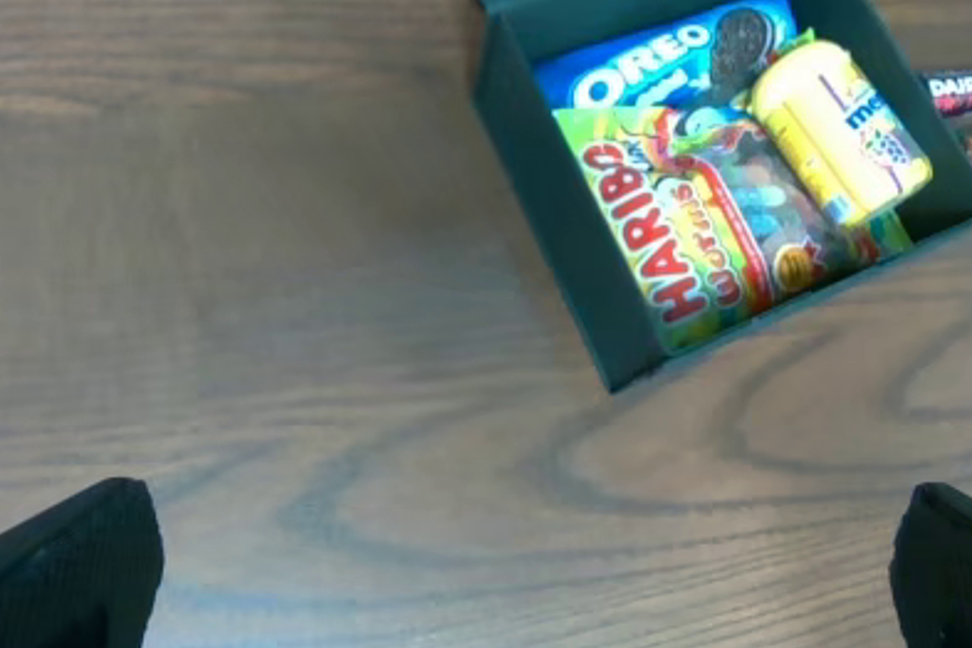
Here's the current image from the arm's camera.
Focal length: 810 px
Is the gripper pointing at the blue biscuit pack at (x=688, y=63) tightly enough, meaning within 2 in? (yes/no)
no
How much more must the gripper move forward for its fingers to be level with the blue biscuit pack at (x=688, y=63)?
372 mm
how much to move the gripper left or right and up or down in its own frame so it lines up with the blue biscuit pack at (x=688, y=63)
right 93 mm, then down 36 mm
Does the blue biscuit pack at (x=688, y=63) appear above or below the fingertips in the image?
above
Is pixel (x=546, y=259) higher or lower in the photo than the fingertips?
higher
